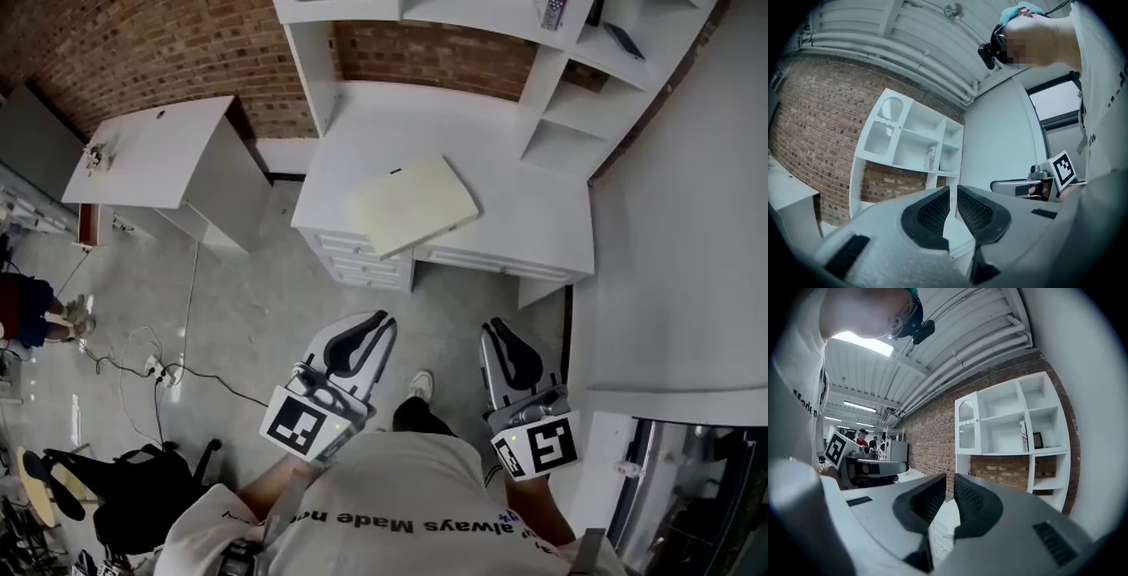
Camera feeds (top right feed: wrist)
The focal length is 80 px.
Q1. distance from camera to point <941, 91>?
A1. Roughly 136.0 cm from the viewpoint.

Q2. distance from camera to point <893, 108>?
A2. Roughly 63.2 cm from the viewpoint.

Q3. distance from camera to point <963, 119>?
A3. Roughly 162.5 cm from the viewpoint.

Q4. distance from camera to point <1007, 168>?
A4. Roughly 82.8 cm from the viewpoint.

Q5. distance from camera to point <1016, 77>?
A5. Roughly 89.7 cm from the viewpoint.

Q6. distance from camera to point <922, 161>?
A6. Roughly 96.3 cm from the viewpoint.

